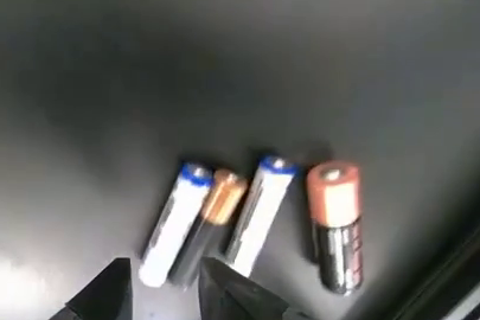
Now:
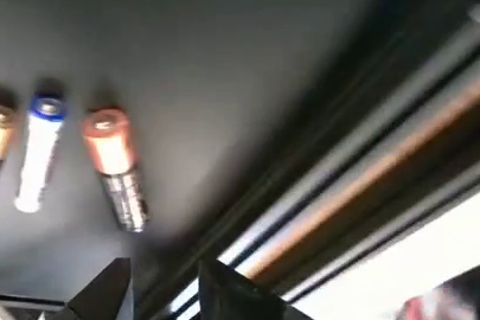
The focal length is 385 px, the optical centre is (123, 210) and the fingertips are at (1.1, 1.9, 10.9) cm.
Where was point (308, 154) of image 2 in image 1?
out of view
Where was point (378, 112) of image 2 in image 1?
out of view
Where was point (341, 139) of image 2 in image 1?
out of view
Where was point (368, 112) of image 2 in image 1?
out of view
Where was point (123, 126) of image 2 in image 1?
[354, 174]
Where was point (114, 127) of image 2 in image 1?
[344, 176]
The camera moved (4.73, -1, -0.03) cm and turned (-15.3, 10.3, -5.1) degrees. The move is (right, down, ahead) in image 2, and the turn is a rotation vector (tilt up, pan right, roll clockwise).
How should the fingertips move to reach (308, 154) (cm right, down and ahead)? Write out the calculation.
Match in image 1: out of view, so can't triangulate
Depth ~ 13.6 cm
Right of the camera = (x - centre x) * depth / focal length = (308 - 123) * 13.6 / 385 = 6.5 cm
Down from the camera = (y - centre y) * depth / focal length = (154 - 210) * 13.6 / 385 = -2.0 cm
Offset = (right, down, depth) - fingertips = (6.5, -2.0, 13.6) - (1.1, 1.9, 10.9) = (5.4, -3.9, 2.7) cm
Between the fingers? no
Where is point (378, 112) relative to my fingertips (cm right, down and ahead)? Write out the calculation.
Match in image 1: out of view, so can't triangulate
Depth ~ 11.8 cm
Right of the camera = (x - centre x) * depth / focal length = (378 - 123) * 11.8 / 385 = 7.8 cm
Down from the camera = (y - centre y) * depth / focal length = (112 - 210) * 11.8 / 385 = -3.0 cm
Offset = (right, down, depth) - fingertips = (7.8, -3.0, 11.8) - (1.1, 1.9, 10.9) = (6.7, -4.9, 0.9) cm
Between the fingers? no
